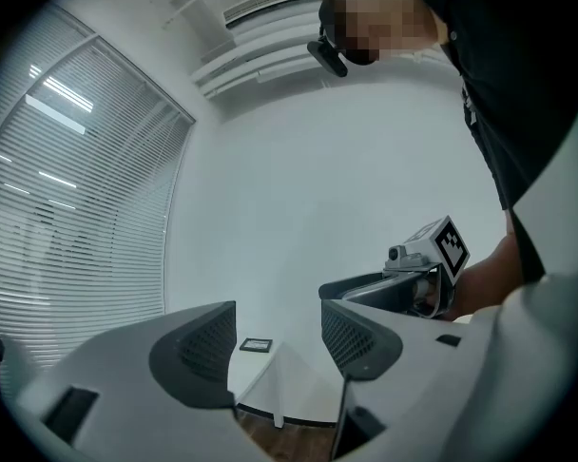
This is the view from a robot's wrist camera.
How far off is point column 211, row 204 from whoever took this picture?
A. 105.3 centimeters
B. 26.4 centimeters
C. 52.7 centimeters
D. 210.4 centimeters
A.
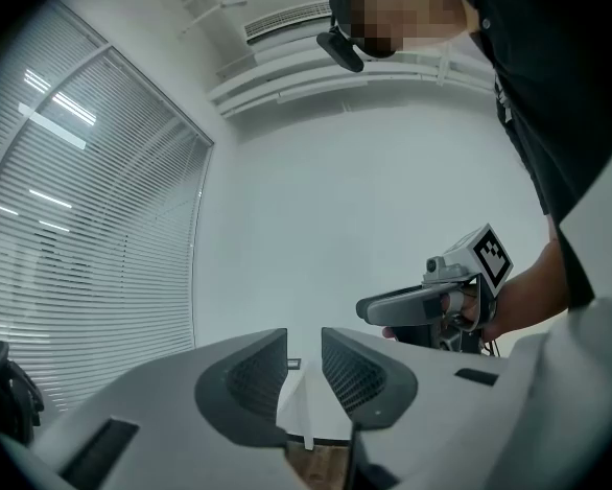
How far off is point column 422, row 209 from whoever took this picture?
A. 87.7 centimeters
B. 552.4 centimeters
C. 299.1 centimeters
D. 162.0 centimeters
A.
